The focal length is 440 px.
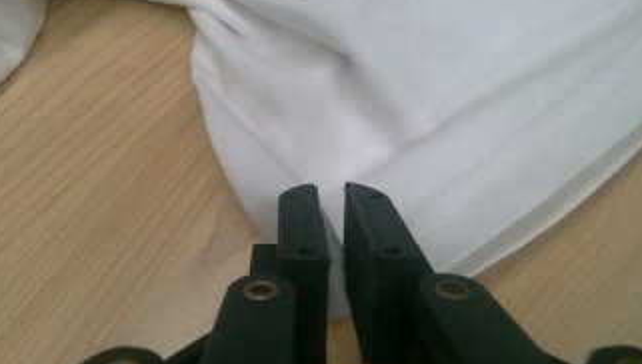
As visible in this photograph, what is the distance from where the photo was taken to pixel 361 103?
0.465 ft

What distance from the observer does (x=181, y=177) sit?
0.14 m

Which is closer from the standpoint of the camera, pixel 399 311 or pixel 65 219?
pixel 399 311

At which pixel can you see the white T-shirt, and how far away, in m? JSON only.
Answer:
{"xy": [461, 85], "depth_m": 0.146}

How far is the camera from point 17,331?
0.12 m

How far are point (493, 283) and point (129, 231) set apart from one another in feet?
0.35

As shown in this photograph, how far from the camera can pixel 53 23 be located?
173 mm

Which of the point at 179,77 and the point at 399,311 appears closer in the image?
the point at 399,311

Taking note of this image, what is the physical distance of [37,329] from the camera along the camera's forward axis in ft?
0.39

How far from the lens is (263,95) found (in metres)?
0.14

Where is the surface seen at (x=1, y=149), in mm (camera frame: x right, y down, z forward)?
(-115, -12, 147)

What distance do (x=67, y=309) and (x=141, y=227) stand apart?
1.26 inches

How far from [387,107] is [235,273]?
69 mm

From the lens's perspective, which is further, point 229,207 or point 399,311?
point 229,207

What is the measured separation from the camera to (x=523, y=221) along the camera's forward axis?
0.355 ft

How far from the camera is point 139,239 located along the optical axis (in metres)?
0.13

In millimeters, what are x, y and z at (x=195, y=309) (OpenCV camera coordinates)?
(-37, 37, 122)
